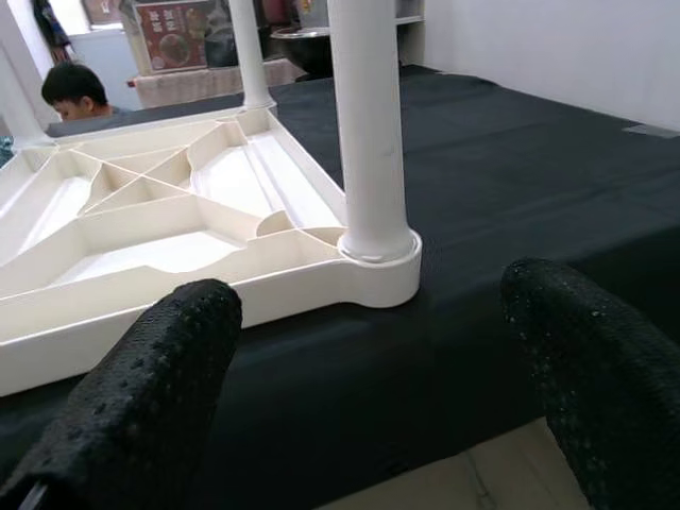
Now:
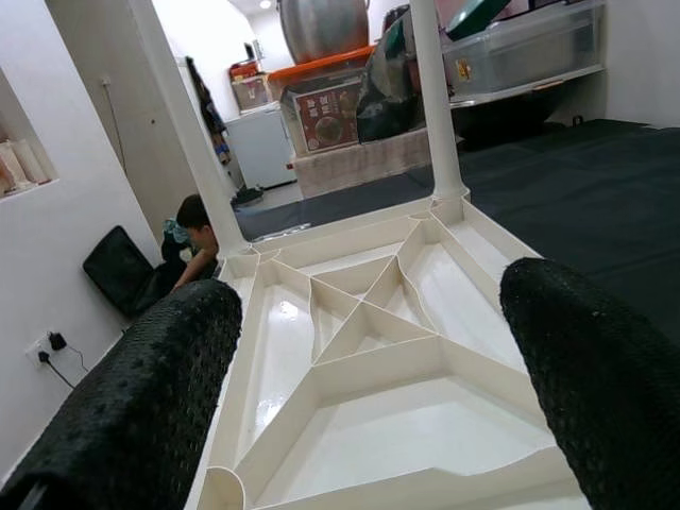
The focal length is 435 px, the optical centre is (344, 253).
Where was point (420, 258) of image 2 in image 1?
[219, 156]
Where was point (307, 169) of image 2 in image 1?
[151, 89]
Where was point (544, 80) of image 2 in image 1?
hidden
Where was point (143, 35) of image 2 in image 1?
out of view
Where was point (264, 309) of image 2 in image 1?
[57, 194]
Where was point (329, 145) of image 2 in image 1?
[176, 66]
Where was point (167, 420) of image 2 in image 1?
on the gripper
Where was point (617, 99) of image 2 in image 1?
[431, 48]
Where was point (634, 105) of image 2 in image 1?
[442, 55]
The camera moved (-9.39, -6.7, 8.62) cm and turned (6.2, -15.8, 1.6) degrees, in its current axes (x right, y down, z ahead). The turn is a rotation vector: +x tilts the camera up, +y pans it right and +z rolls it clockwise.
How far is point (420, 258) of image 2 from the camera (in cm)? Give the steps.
Same point in image 1: (219, 156)
Lens distortion: small
Without the rotation = (219, 156) rotated by (-6.2, 15.8, -1.6) degrees = (342, 209)
Disparity in x = 342 - 420 = -78 px
Pixels from centre = 342 - 344 = -2 px
Depth = (focal length * move right - pixels from centre * move ahead) / disparity = (435 * (-9.39) - (-2) * 8.62) / (-78) = (-4084.65 - (-17.24)) / (-78) = -4067.41 / (-78) = 52.1 cm
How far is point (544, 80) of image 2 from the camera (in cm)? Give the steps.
Same point in image 1: hidden, so can't triangulate
Depth ≈ 93.3 cm
